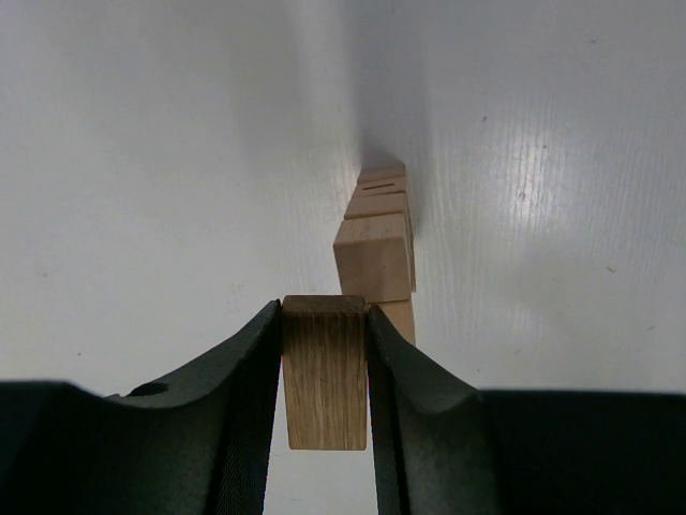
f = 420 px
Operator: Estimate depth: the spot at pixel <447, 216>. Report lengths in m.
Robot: About 0.285 metres.
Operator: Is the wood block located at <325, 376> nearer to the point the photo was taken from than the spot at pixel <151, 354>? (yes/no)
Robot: Yes.
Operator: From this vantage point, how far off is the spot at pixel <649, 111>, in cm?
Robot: Estimated at 24.1 centimetres.
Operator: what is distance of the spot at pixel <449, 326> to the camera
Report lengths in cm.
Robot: The camera is 32.1 centimetres from the spot at pixel <449, 326>.
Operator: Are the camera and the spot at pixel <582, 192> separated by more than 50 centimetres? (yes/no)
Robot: No.
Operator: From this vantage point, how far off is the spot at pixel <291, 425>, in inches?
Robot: The spot at pixel <291, 425> sits about 5.9 inches away.
